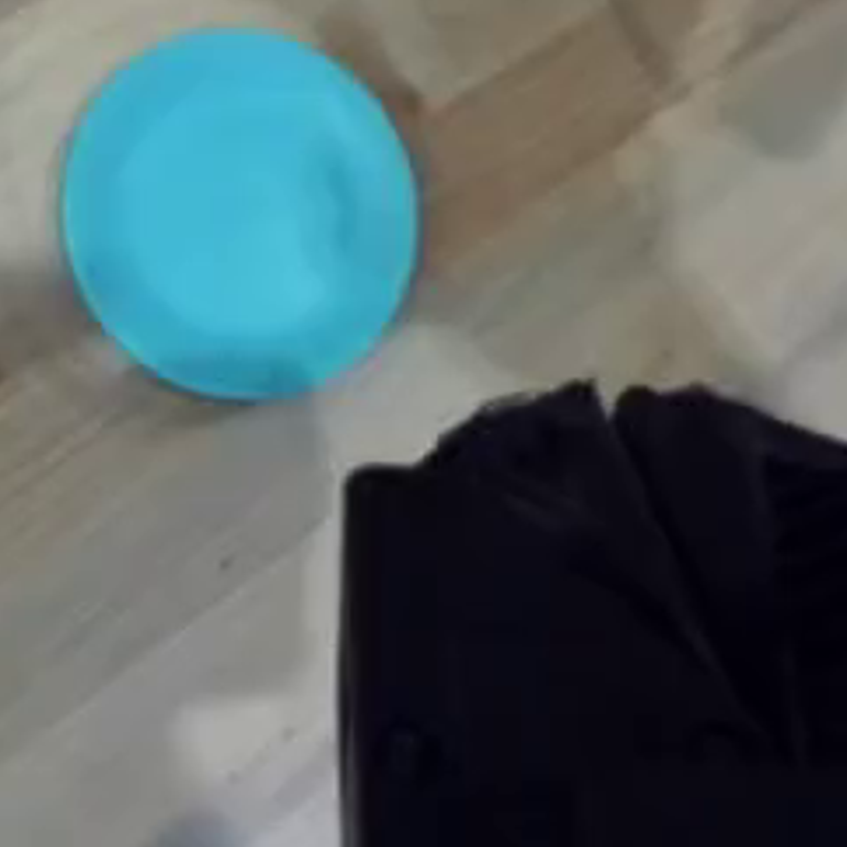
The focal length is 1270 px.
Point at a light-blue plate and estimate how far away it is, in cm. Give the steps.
Pixel: (236, 173)
Edge pixels: (241, 33), (241, 397)
Apparent size = 397 - 33 = 364 px
Actual size ~ 11.3 cm
Depth = focal length * actual size / apparent size = 1270 * 11.3 / 364 = 39.4 cm
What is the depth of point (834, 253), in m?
0.488
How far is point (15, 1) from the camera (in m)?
0.380
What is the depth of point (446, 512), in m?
0.160
